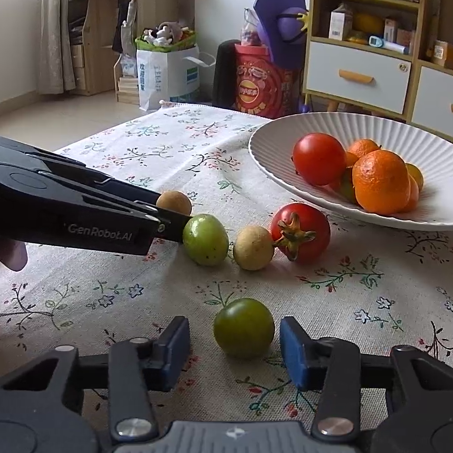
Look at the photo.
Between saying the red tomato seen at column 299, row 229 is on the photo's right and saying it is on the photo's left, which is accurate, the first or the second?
the first
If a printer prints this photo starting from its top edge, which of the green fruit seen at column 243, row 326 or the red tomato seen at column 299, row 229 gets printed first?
the red tomato
